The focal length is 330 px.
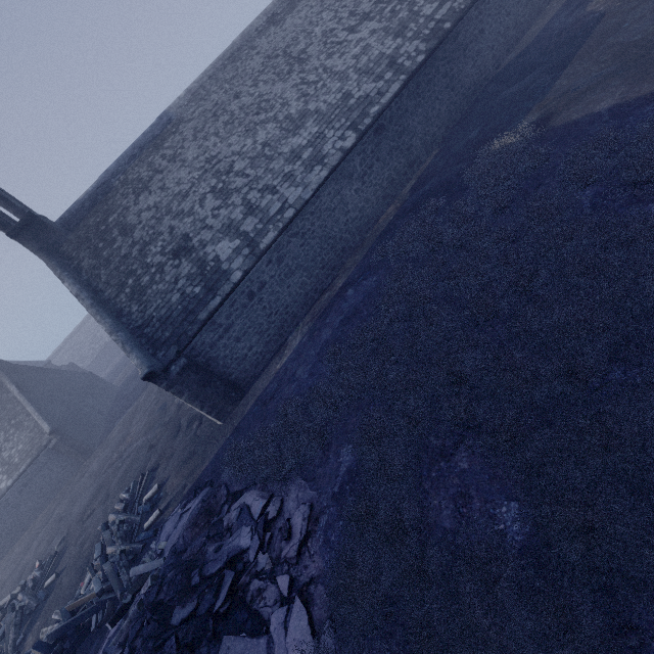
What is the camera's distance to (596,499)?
3.63 metres

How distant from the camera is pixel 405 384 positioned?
639 cm

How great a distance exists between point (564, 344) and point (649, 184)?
11.5ft

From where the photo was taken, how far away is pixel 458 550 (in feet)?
14.6

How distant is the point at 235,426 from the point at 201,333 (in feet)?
11.3

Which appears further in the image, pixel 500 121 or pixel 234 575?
pixel 500 121

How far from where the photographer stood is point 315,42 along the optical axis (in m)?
14.9

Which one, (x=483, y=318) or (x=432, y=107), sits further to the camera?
(x=432, y=107)

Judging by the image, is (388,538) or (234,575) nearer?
(388,538)

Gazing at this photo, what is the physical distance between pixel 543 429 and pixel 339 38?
1770 centimetres

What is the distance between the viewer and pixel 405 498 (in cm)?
509

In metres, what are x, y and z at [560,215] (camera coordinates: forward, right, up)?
(6.68, 4.77, 2.29)

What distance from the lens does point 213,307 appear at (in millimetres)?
11367

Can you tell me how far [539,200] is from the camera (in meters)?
7.45

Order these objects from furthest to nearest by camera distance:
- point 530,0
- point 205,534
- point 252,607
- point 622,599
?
point 530,0, point 205,534, point 252,607, point 622,599

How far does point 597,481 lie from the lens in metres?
3.68

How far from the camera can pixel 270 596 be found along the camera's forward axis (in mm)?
5969

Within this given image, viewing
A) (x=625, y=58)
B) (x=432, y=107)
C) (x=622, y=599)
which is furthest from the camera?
(x=432, y=107)

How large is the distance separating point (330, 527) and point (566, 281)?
6009 millimetres

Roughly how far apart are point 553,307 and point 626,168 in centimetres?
325

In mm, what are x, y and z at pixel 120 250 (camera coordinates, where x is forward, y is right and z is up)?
(12977, -8212, 3021)

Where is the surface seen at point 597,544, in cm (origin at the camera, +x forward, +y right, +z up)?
(342, 283, -227)

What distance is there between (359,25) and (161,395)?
73.5 feet
